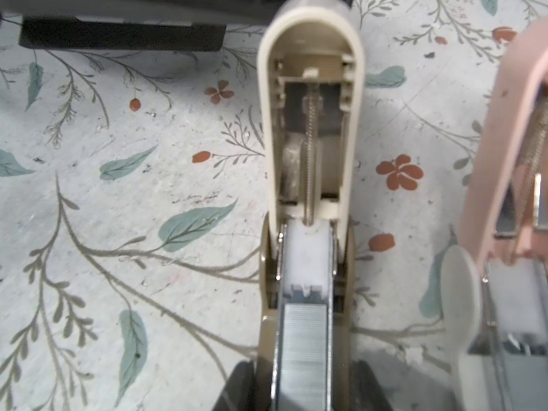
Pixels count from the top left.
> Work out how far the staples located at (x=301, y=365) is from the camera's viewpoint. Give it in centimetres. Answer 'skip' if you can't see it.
Looks like 8.2 centimeters.
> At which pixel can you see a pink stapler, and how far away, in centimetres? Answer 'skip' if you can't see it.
(x=522, y=125), 6.3 centimeters
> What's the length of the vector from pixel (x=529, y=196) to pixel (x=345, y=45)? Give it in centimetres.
Estimated: 5.9 centimeters.
